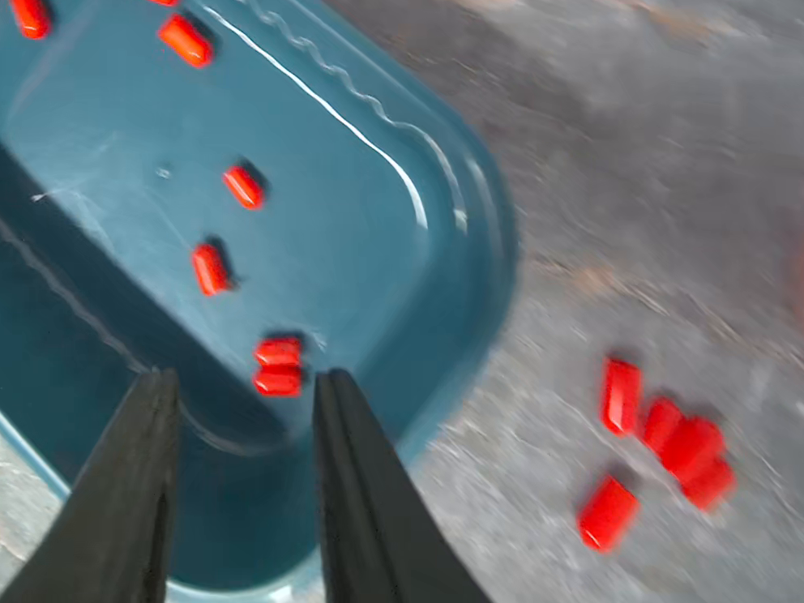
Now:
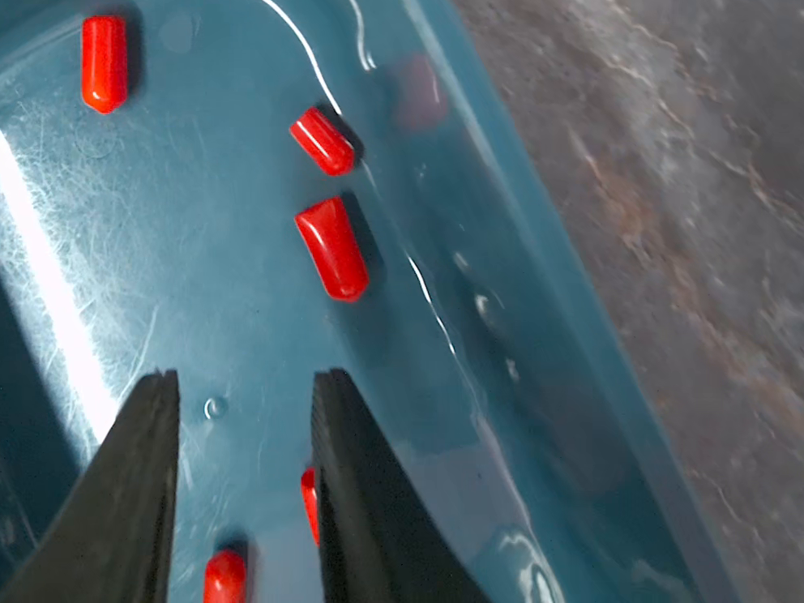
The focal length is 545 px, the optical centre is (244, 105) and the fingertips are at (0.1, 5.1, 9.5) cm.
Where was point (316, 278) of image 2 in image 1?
[187, 65]
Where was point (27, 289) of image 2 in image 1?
[35, 159]
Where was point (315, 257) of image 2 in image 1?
[177, 51]
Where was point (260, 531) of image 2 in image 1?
[218, 230]
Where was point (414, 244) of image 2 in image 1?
[232, 18]
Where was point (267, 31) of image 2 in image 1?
out of view
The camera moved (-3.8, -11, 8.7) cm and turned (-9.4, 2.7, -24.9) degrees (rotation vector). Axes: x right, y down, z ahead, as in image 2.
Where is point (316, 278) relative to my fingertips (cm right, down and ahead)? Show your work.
Match in image 1: (187, 65)
Lens distortion: small
Without the rotation = (187, 65) rotated by (9.4, -2.7, 24.9) degrees = (202, -51)
Shift in y = -51 - 278 = -329 px
Pixels from centre = -51 - 105 = -156 px
Depth = (focal length * move down - pixels from centre * move ahead) / shift = (545 * (-11) - (-156) * 8.7) / (-329) = (-5995 - (-1357.2)) / (-329) = -4637.8 / (-329) = 14.1 cm
Right of the camera ≈ 1.9 cm
Down from the camera ≈ 4.2 cm
Offset = (right, down, depth) - fingertips = (1.9, 4.2, 14.1) - (0.1, 5.1, 9.5) = (1.8, -0.9, 4.6) cm
Between the fingers? no
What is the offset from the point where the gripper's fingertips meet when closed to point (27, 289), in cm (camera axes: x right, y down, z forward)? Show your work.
Match in image 1: (35, 159)
Lens distortion: small
Without the rotation = (35, 159) rotated by (9.4, -2.7, 24.9) degrees = (19, -29)
Shift in y = -29 - 289 = -318 px
Pixels from centre = -29 - 105 = -134 px
Depth = (focal length * move down - pixels from centre * move ahead) / shift = (545 * (-11) - (-134) * 8.7) / (-318) = (-5995 - (-1165.8)) / (-318) = -4829.2 / (-318) = 15.2 cm
Right of the camera ≈ -6.1 cm
Down from the camera ≈ 4.8 cm
Offset = (right, down, depth) - fingertips = (-6.1, 4.8, 15.2) - (0.1, 5.1, 9.5) = (-6.2, -0.3, 5.7) cm
Between the fingers? no
